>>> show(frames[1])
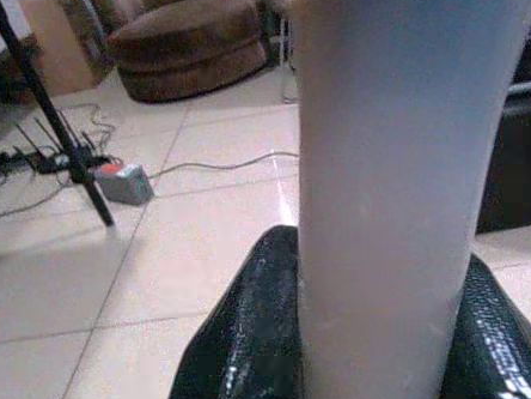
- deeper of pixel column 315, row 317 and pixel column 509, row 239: Pixel column 509, row 239
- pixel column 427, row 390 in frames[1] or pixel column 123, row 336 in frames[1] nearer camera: Pixel column 427, row 390 in frames[1]
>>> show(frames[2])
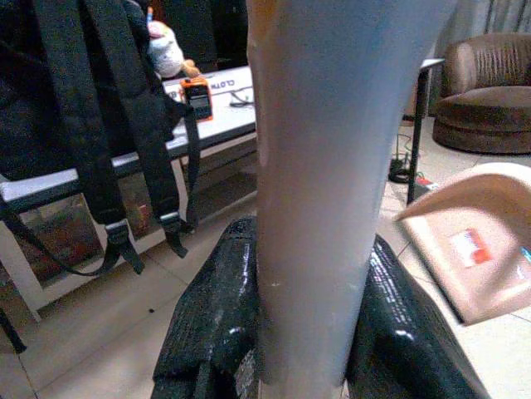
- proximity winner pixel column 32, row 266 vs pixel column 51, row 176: Pixel column 51, row 176
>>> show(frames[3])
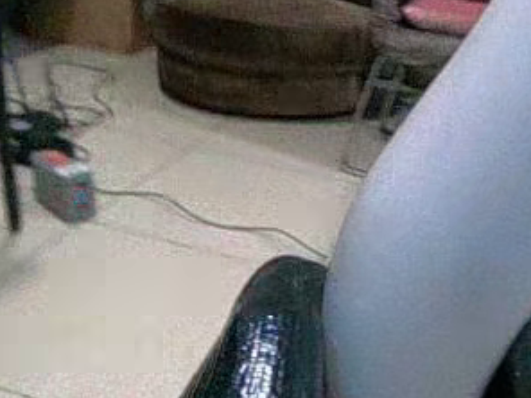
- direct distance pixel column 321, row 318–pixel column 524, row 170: 2.6 centimeters
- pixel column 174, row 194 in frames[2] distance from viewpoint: 48.8 centimeters
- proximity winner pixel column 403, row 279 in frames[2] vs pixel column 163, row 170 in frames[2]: Pixel column 403, row 279 in frames[2]
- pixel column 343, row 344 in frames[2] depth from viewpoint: 6.6 centimeters
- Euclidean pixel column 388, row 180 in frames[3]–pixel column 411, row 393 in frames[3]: 2.2 centimeters
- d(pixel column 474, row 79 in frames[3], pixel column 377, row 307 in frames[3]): 2.4 centimeters
